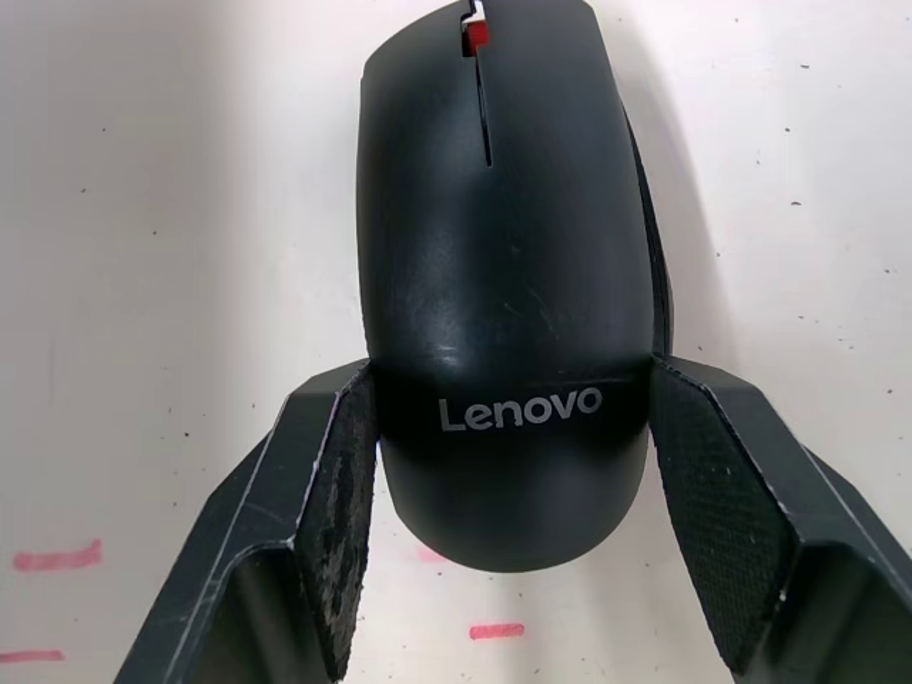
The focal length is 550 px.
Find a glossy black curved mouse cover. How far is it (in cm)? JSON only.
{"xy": [505, 252], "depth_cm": 8.8}
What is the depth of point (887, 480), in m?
0.113
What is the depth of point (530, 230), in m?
0.089
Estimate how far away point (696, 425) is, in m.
0.075
